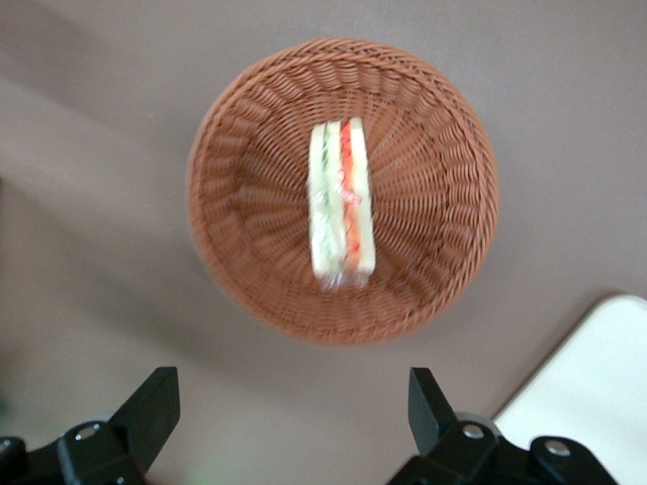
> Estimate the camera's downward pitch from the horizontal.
71°.
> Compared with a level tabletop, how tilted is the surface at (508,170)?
0°.
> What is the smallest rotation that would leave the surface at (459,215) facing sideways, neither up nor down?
27°.
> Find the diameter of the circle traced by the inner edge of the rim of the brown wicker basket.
27.5 centimetres.
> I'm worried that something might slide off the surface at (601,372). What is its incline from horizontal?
1°.
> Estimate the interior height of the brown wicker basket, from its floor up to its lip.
4.2 centimetres.
